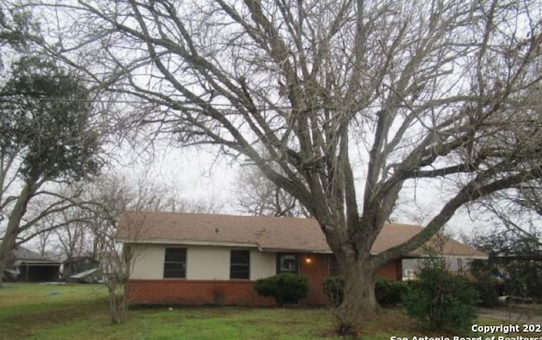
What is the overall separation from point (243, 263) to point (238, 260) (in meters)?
0.27

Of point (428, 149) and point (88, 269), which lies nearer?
point (428, 149)

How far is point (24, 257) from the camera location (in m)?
56.2

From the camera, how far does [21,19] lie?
12026 millimetres

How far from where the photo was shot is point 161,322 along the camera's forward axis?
1401cm

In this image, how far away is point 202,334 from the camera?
38.1 ft

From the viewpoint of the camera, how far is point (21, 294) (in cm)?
2766

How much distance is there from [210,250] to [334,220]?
810 cm

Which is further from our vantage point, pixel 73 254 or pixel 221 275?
pixel 73 254

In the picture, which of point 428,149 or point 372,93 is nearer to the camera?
point 372,93

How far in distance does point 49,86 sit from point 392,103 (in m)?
9.06

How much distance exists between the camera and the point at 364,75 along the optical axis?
322 inches

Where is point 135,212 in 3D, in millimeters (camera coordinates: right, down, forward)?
(-5932, 1869, 20195)

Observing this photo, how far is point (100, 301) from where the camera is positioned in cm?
2148

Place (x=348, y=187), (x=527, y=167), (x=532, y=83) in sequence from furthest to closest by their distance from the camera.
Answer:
(x=348, y=187), (x=527, y=167), (x=532, y=83)

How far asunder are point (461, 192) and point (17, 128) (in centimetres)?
1195

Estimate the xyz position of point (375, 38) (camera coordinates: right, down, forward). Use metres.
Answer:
(2.00, -2.51, 8.89)

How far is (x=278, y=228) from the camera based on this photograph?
23.6 metres

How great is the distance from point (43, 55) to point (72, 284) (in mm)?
36632

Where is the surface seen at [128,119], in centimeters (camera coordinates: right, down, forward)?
(-361, -128, 1168)

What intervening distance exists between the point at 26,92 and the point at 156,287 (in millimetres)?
10119

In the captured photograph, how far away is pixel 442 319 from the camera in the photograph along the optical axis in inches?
473

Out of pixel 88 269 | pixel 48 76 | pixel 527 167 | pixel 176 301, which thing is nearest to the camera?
pixel 527 167
